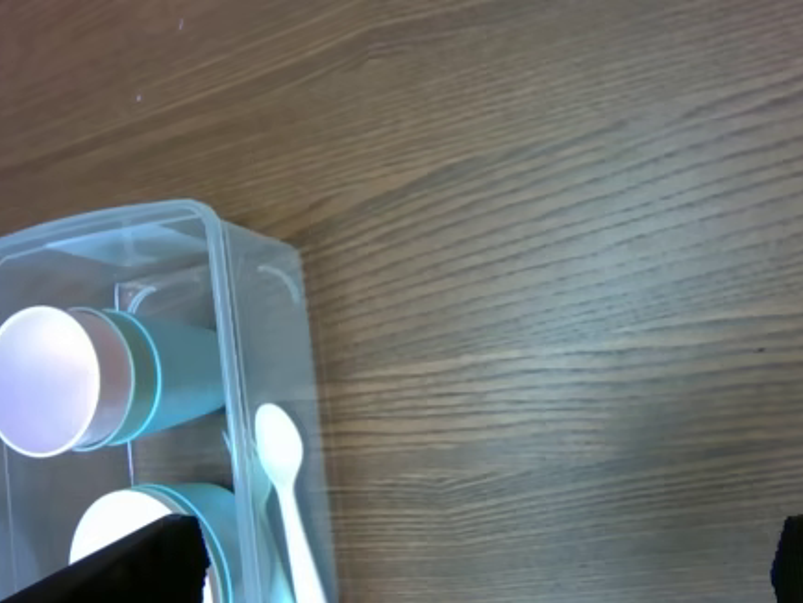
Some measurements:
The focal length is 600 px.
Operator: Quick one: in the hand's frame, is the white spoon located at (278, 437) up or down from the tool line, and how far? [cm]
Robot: 14.5cm down.
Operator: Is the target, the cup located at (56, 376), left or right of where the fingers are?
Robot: Left.
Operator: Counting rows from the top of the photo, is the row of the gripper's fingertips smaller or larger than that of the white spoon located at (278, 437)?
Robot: Larger.
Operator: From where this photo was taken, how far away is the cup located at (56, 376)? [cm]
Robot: Around 29.6cm.
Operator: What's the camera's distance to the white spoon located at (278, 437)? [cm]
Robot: Around 37.4cm.
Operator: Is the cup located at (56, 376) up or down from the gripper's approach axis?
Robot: Down.
